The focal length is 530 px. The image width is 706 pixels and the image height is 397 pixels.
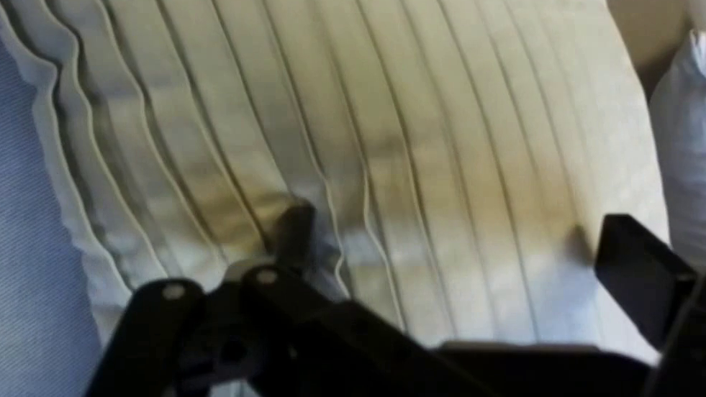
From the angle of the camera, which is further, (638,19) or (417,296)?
(638,19)

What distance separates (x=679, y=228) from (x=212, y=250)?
328mm

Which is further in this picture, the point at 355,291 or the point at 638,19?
the point at 638,19

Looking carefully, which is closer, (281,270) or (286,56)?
(281,270)

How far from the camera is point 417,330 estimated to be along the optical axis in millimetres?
157

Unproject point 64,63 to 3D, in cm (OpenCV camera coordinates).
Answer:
(-8.1, -3.8, 14.7)

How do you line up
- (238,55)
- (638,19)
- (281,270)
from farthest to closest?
(638,19), (238,55), (281,270)

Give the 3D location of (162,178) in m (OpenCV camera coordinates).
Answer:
(-0.054, -0.006, 0.148)

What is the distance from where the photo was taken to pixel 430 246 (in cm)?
15.7

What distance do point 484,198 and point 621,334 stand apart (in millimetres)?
69

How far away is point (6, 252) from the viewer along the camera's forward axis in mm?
202

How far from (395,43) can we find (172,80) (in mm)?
65

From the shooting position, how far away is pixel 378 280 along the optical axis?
0.156 m

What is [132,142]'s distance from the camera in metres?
0.147

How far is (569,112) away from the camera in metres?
0.173

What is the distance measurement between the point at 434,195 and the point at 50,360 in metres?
0.165

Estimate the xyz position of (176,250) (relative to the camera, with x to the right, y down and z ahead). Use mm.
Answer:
(-50, 15, 151)

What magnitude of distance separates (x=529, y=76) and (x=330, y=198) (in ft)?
0.247

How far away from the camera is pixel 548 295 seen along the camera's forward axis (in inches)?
6.63

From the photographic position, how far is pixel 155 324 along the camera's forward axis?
10.0cm

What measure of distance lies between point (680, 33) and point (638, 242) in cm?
46.0

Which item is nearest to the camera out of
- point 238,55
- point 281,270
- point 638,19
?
point 281,270

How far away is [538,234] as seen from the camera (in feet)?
0.548
